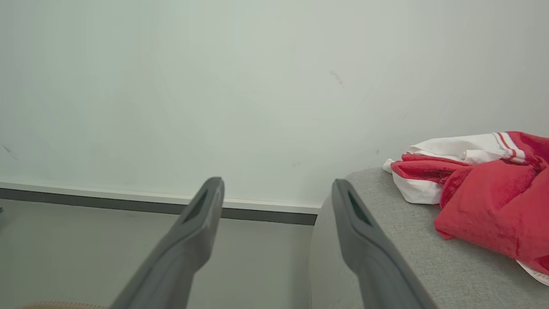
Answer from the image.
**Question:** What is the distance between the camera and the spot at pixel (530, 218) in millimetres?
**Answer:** Roughly 223 millimetres.

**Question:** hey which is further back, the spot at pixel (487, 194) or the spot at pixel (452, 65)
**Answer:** I'd go with the spot at pixel (452, 65).

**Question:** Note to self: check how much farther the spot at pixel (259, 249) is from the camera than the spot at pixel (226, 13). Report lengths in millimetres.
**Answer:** Close to 146 millimetres.

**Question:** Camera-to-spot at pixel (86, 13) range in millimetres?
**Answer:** Somewhere near 602 millimetres.

